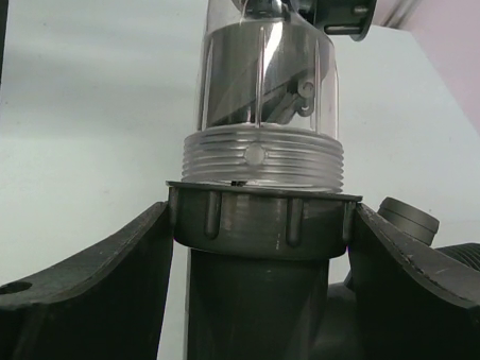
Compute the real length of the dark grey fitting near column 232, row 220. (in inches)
2.3 inches

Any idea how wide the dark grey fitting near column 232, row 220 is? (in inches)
0.8 inches

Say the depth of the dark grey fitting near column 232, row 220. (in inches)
4.8 inches

